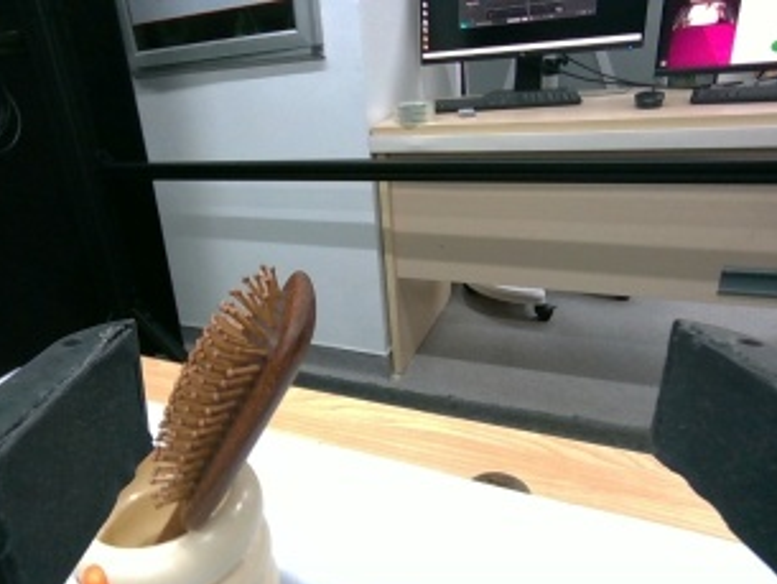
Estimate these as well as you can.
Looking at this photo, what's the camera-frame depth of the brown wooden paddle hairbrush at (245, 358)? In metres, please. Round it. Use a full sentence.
In this image, the depth of the brown wooden paddle hairbrush at (245, 358) is roughly 0.23 metres.

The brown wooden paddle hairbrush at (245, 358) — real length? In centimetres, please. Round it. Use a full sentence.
Physically, the brown wooden paddle hairbrush at (245, 358) is about 12 centimetres in length.

